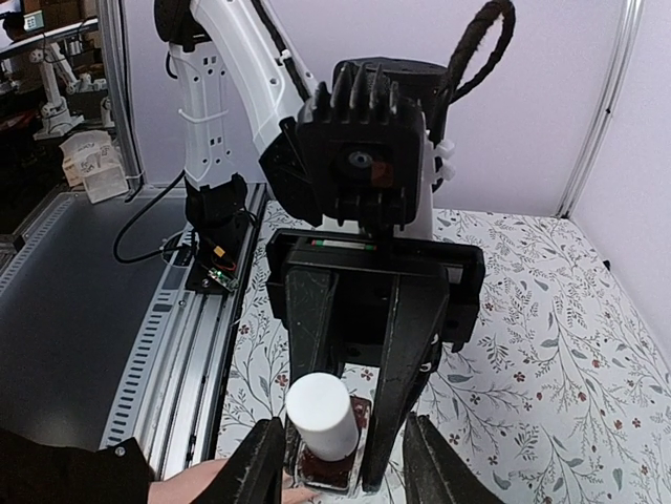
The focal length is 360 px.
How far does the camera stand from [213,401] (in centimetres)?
37.5

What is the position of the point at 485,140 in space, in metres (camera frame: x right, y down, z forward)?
(0.314, -0.229, 0.683)

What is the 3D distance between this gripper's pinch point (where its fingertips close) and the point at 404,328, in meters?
0.04

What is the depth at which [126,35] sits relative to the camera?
0.51 metres

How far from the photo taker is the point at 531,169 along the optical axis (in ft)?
2.38

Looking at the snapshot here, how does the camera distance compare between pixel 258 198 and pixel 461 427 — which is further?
pixel 258 198

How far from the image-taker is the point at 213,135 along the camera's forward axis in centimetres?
40.9

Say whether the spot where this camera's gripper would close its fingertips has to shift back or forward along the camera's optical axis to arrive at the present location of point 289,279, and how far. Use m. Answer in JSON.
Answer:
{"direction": "forward", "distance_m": 0.049}

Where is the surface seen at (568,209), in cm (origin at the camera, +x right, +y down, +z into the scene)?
(58.7, -10.1, 77.0)

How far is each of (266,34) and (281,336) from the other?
0.35m

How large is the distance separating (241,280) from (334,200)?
43.7 centimetres

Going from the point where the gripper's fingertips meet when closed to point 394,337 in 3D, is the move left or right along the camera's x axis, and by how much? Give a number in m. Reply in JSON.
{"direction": "right", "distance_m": 0.019}

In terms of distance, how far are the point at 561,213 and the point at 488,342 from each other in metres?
0.53

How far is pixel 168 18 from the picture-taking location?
11.54 inches

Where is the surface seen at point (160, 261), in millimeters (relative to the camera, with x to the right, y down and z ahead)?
(-292, 21, 546)

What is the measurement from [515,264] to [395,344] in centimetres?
56.5

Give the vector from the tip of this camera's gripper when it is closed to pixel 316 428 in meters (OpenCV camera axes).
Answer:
(-0.006, -0.012, -0.020)

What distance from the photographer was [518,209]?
2.617ft

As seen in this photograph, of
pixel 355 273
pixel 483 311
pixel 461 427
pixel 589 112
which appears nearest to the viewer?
pixel 355 273

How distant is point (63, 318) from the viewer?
432 millimetres

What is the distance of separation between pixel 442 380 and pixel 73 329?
0.53 metres

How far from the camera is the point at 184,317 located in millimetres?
463

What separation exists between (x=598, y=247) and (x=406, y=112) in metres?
0.82

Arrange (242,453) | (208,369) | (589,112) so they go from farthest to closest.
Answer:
(589,112), (208,369), (242,453)

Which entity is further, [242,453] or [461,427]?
[461,427]

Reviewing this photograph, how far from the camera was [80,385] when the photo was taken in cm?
35.7
